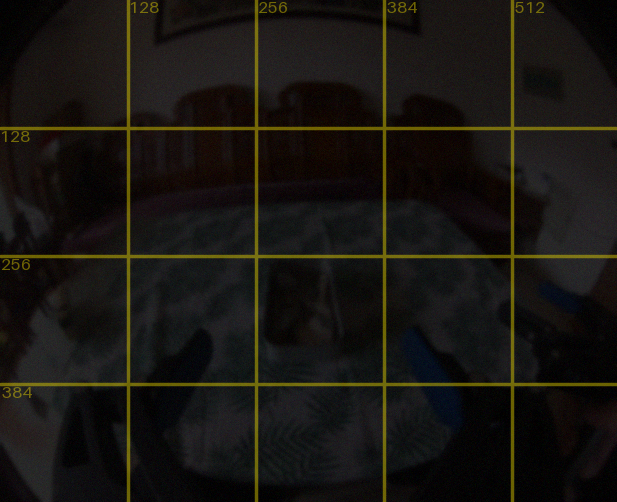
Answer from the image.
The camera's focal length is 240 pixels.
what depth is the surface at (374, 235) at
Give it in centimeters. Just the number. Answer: 67.5
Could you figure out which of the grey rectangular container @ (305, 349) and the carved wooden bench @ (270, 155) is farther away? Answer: carved wooden bench
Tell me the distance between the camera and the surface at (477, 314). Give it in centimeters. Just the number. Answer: 41.7
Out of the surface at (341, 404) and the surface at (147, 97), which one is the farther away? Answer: surface at (147, 97)
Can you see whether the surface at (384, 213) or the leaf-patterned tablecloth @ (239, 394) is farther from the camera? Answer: surface at (384, 213)
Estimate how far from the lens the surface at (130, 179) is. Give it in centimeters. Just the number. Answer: 130.6
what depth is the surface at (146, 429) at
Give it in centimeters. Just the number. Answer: 4.4
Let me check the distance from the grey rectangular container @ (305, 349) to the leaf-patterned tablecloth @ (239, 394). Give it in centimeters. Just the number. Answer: 12.4
